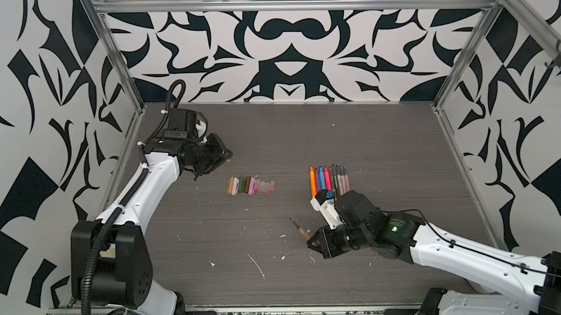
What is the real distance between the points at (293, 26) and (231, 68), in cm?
27.3
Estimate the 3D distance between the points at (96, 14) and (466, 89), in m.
1.24
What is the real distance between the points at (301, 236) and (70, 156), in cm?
66.8
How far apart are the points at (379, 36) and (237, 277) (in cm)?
86.6
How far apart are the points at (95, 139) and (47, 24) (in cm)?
35.6
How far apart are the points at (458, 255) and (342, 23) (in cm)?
76.8
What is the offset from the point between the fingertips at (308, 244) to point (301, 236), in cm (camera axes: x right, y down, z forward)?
-1.7, -1.6, 1.1
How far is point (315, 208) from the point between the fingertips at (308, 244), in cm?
10.4
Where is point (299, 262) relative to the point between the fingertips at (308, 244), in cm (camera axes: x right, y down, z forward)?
-1.8, 7.6, 7.6
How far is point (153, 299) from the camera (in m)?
0.57
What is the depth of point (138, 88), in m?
1.22
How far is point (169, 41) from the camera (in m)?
1.06
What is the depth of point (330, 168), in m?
1.03
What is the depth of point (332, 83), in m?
1.22
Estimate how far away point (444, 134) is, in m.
1.18
